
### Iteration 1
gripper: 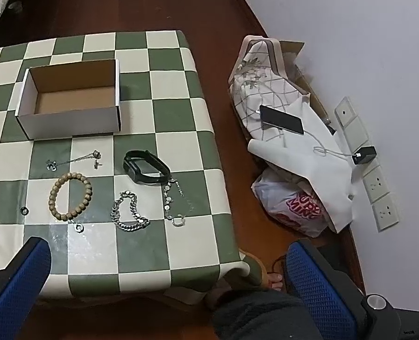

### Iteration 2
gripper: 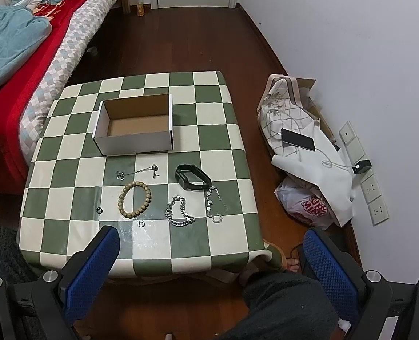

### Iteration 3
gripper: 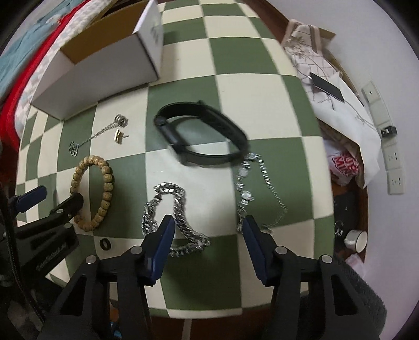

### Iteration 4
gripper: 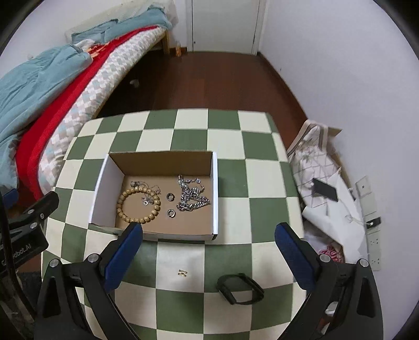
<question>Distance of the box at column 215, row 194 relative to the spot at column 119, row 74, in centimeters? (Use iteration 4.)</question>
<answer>I'd say 78.9 centimetres.</answer>
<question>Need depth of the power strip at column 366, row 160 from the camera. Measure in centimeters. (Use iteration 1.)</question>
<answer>Around 78.6 centimetres.</answer>
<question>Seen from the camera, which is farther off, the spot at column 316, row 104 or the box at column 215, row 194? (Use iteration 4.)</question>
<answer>It's the spot at column 316, row 104.</answer>
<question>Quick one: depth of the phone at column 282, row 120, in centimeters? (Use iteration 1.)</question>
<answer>Estimated at 90.4 centimetres.</answer>
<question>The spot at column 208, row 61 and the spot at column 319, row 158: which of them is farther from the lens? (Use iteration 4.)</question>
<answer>The spot at column 208, row 61 is more distant.</answer>
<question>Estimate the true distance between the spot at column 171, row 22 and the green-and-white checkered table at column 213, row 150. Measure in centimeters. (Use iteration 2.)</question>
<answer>I get 184.1 centimetres.</answer>
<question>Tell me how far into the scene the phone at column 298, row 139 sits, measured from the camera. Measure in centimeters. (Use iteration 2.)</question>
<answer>That's 87.4 centimetres.</answer>
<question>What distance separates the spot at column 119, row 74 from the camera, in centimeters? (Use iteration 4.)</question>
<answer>Roughly 58.4 centimetres from the viewpoint.</answer>
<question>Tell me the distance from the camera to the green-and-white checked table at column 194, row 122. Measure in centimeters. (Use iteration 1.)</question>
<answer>53.9 centimetres, roughly.</answer>
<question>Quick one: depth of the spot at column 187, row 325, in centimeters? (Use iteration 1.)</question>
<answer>About 75.5 centimetres.</answer>
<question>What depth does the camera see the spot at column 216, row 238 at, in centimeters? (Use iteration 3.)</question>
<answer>It's 13.0 centimetres away.</answer>
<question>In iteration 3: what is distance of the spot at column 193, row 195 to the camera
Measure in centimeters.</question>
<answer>It's roughly 13.6 centimetres from the lens.</answer>
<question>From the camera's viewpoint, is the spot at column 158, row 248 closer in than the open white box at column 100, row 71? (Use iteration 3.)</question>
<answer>yes</answer>
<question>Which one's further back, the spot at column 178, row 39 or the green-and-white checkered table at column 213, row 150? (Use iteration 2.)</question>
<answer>It would be the spot at column 178, row 39.</answer>
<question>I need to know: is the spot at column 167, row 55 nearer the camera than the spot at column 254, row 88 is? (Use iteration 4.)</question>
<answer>no</answer>
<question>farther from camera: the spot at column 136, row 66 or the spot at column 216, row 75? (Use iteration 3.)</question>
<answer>My answer is the spot at column 216, row 75.</answer>
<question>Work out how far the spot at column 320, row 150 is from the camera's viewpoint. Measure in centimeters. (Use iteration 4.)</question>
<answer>Roughly 65.0 centimetres from the viewpoint.</answer>
